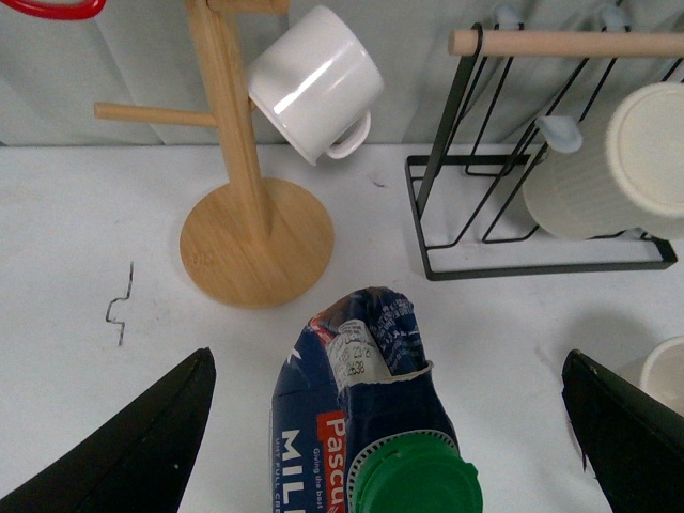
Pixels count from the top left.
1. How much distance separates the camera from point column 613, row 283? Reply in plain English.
Point column 613, row 283 sits 38 centimetres from the camera.
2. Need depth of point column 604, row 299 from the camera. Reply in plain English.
Point column 604, row 299 has a depth from the camera of 37 centimetres.
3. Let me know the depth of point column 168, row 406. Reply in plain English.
Along the camera's viewing axis, point column 168, row 406 is 8 centimetres out.
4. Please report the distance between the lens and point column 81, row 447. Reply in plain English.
Seen from the camera, point column 81, row 447 lies at a depth of 7 centimetres.
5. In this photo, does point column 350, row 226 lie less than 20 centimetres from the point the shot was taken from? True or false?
false
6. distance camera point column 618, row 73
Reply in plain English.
Seen from the camera, point column 618, row 73 lies at a depth of 32 centimetres.
